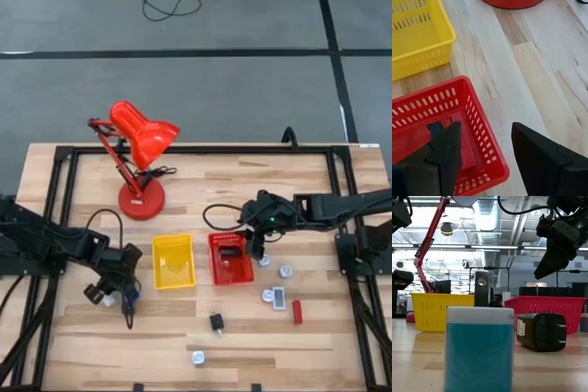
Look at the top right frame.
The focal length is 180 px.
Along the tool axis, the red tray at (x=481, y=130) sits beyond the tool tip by 69 mm.
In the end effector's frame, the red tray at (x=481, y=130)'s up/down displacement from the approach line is 42 mm down.
